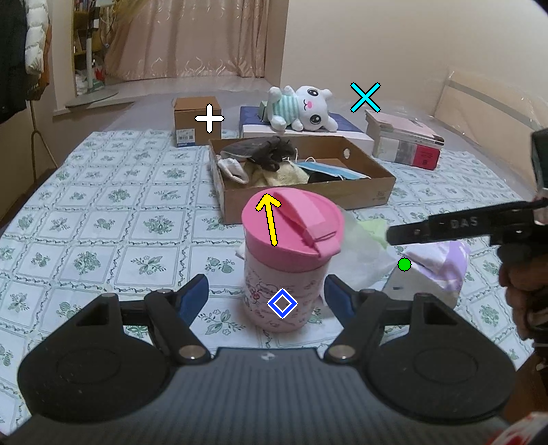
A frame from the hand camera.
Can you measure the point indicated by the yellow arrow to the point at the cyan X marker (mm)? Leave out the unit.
1536
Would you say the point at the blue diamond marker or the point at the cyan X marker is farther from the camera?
point at the cyan X marker
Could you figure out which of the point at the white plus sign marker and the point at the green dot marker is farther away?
point at the white plus sign marker
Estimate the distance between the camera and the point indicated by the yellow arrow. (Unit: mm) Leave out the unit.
241
